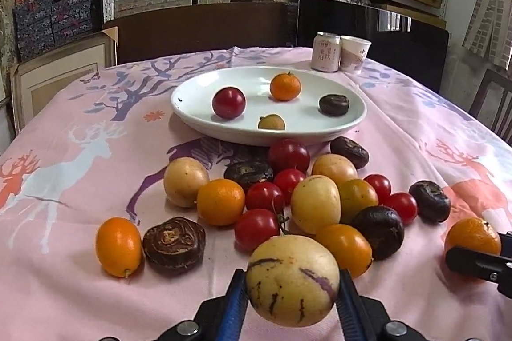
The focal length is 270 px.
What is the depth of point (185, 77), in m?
0.49
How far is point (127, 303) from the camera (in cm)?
14.4
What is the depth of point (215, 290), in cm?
16.5
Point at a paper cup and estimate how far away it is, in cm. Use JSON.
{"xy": [355, 48], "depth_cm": 53.5}
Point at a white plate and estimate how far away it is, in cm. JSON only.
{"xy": [318, 86], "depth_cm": 41.1}
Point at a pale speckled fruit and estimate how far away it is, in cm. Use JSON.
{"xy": [293, 274], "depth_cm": 10.8}
